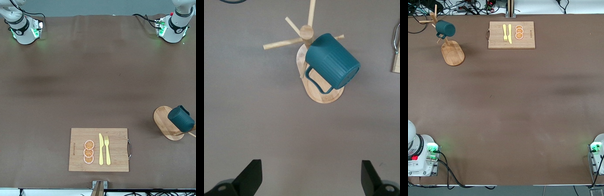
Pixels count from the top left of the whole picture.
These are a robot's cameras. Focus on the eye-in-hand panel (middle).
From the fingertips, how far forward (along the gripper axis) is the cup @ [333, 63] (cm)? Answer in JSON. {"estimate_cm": 18.8}
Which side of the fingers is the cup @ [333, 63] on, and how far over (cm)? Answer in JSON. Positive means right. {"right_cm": 3.2}
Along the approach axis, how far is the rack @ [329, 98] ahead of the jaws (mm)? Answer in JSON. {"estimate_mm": 438}
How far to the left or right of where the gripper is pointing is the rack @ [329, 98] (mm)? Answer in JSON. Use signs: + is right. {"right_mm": 36}
